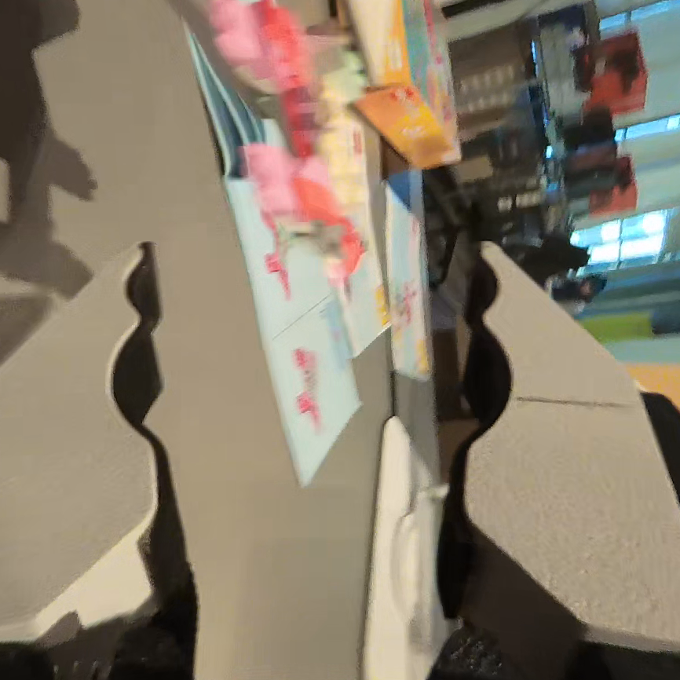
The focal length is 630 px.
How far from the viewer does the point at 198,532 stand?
11.74 inches

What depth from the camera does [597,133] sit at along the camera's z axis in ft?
14.45

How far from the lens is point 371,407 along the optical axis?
55.1 cm

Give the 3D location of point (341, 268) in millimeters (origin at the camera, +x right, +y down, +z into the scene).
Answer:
(0, -60, 505)

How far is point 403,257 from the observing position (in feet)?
2.30

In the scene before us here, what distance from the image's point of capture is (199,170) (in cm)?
32.9

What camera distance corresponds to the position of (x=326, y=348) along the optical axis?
0.47 m

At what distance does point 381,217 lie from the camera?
2.083 feet

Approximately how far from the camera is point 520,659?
72 mm

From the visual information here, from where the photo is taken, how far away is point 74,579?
67 mm
